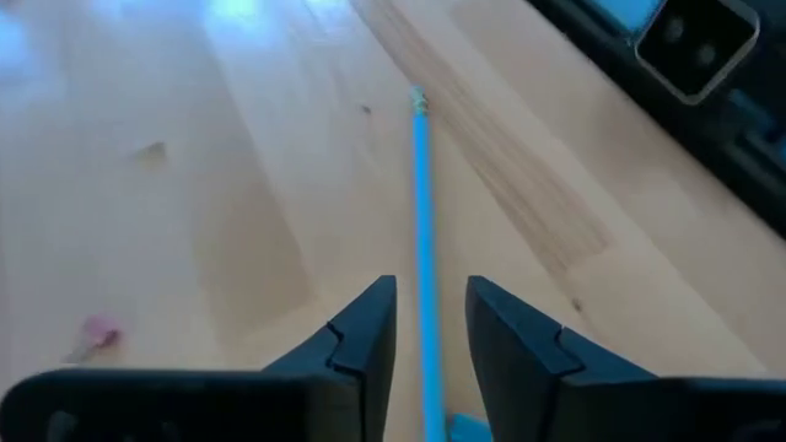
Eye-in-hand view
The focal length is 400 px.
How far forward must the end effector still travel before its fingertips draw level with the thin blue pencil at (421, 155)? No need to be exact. about 11 cm
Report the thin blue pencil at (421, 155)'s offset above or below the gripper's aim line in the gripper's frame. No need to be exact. up by 2 cm
